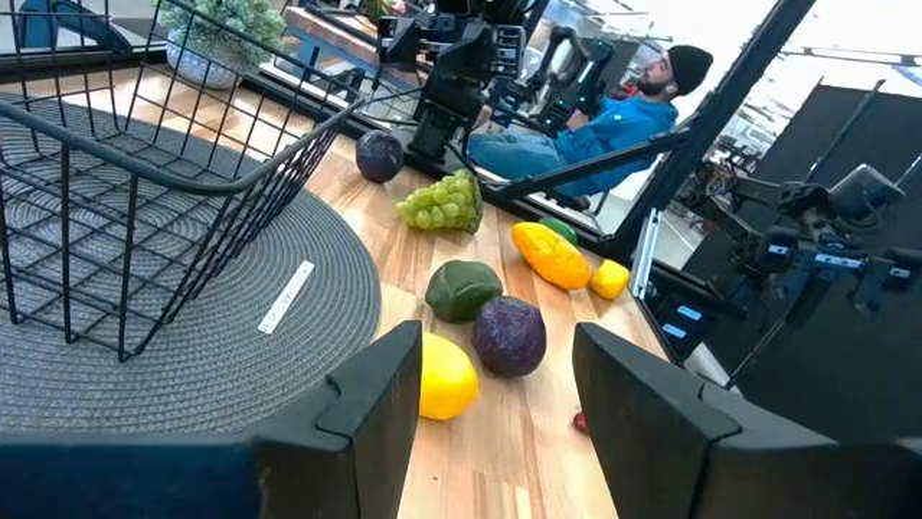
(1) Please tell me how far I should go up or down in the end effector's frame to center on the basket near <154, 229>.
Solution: down by 35mm
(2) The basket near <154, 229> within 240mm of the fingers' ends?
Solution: no
